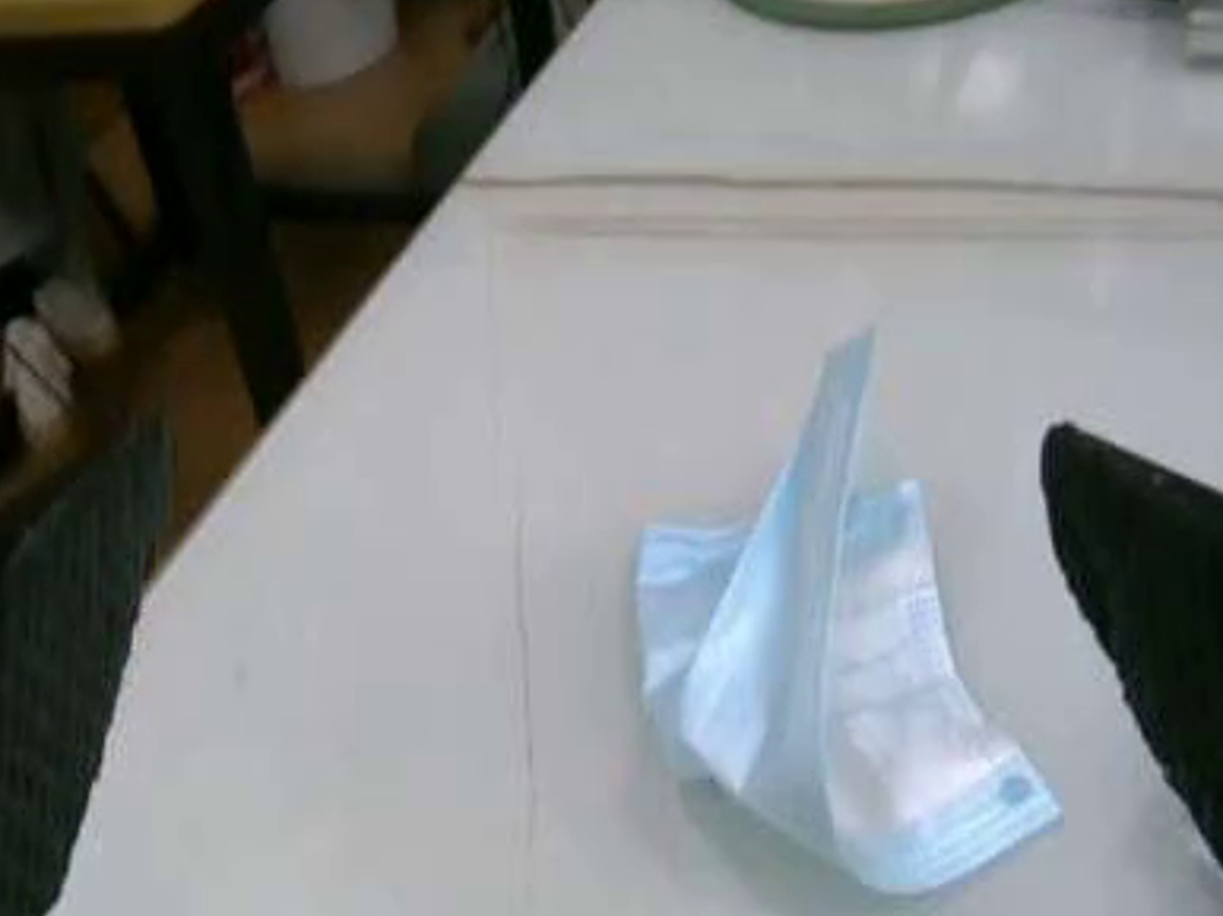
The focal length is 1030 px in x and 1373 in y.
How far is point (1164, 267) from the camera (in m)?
0.361
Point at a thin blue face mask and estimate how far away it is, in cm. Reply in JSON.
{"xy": [800, 673], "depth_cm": 25.2}
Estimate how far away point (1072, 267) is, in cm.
37.1
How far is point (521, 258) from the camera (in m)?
0.451
